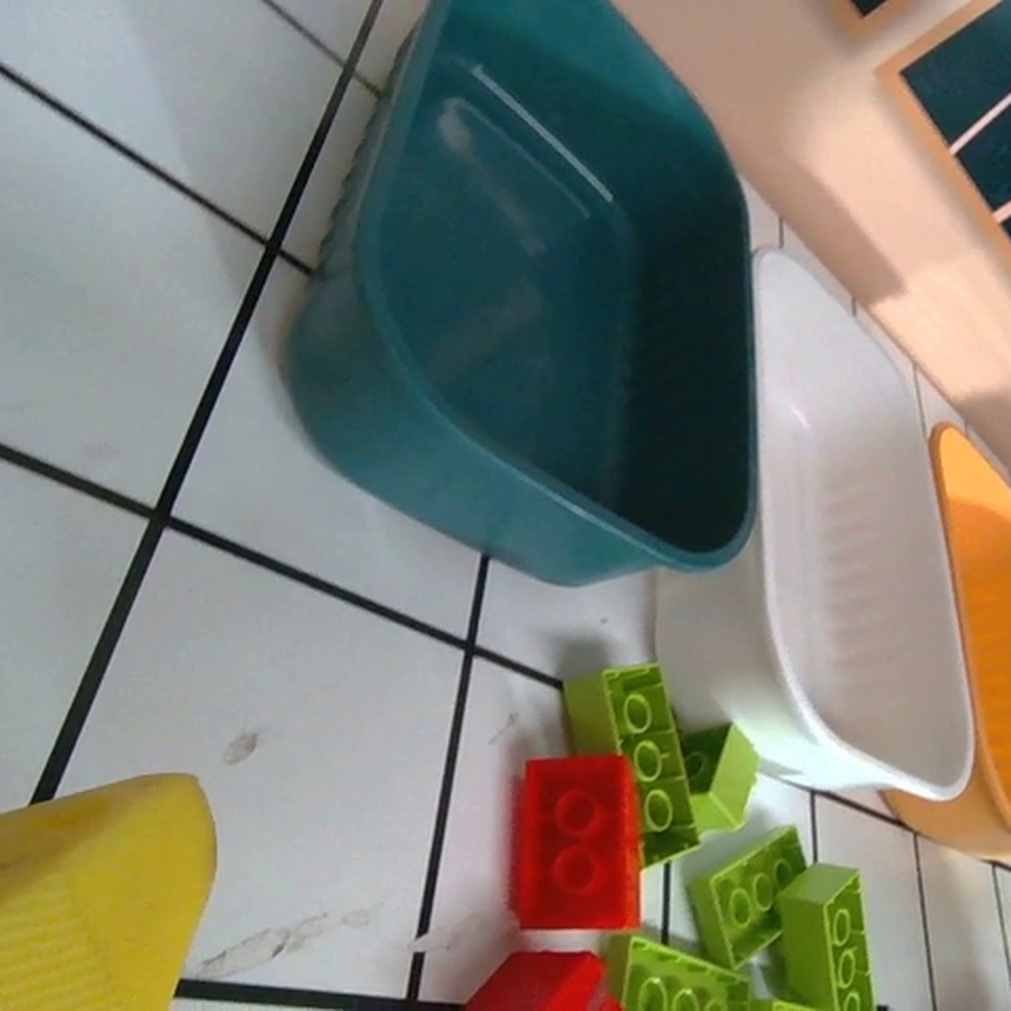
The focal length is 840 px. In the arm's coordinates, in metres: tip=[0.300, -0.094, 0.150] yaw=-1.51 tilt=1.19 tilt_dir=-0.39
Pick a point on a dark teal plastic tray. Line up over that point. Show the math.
Dark teal plastic tray: at (521, 359)
Where the gripper would land: (130, 893)
Gap right in the image ≈ 0.088 m
Gap up in the image ≈ 0.199 m
Image right, in the arm's axes = (cos(yaw), sin(yaw)) = (cos(-1.51), sin(-1.51)) = (0.061, -0.998)
Image up, in the arm's axes = (-sin(yaw), cos(yaw)) = (0.998, 0.061)
Move = gap right × image right + gap up × image up = 0.088 × (0.061, -0.998) + 0.199 × (0.998, 0.061) = (0.204, -0.076) m
New position = tip + move = (0.300, -0.094) + (0.204, -0.076) = (0.504, -0.170) m
Length of the move = √(0.204² + (-0.076)²) = 0.218 m
Already lined up (within 0.02 m)? 0.218 ≥ 0.02, so no
